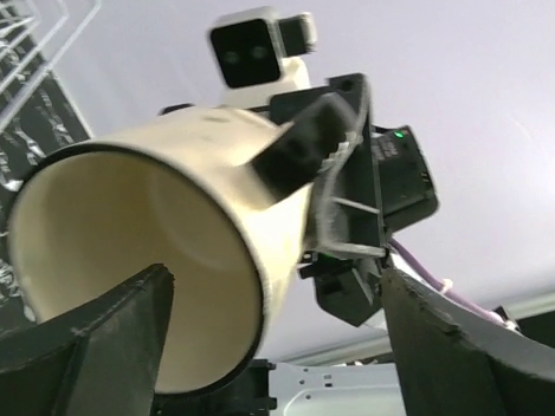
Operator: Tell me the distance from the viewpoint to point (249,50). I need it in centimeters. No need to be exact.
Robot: I'd estimate 28 centimeters.
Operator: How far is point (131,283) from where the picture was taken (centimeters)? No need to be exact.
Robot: The depth is 12 centimeters.
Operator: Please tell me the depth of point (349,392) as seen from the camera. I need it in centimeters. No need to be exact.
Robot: About 49 centimeters.
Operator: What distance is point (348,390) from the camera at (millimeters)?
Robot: 495 millimeters.
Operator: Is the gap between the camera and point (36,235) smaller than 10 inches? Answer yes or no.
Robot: yes
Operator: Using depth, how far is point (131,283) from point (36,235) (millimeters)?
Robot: Somewhere around 53 millimeters.
